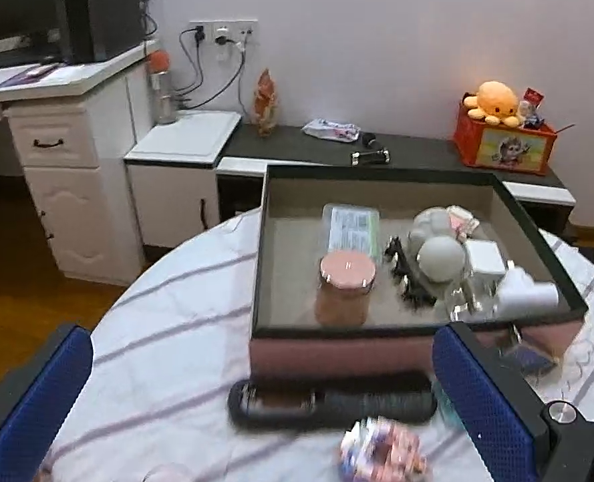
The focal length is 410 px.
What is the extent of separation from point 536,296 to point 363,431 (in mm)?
185

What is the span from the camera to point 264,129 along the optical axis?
140.3 cm

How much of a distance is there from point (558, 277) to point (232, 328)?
0.30 meters

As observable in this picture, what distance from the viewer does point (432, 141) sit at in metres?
1.44

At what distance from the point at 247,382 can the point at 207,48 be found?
1.34m

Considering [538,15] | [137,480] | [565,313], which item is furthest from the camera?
[538,15]

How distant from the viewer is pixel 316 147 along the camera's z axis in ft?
4.41

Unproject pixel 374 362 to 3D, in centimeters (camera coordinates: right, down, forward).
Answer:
(5.8, 9.1, 29.5)

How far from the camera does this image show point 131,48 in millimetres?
1198

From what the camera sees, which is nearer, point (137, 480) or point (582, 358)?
point (137, 480)

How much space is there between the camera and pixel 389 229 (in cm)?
45.7

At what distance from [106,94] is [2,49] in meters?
0.86

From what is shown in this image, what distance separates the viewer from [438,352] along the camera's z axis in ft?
0.37

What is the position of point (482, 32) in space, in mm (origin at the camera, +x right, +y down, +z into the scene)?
(673, -711, 1209)

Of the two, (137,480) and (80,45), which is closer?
(137,480)

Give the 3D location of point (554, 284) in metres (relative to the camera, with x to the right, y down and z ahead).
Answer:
(0.246, 0.046, 0.336)

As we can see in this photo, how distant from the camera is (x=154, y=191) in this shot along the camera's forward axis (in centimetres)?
127.3

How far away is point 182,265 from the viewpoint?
1.318 feet

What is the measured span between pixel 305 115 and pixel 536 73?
0.92 meters

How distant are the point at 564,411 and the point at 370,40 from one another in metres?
1.42

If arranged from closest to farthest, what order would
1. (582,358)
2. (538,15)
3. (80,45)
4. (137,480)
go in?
(137,480)
(582,358)
(80,45)
(538,15)

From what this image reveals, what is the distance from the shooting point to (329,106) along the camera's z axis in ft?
4.71

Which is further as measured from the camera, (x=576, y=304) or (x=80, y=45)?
(x=80, y=45)
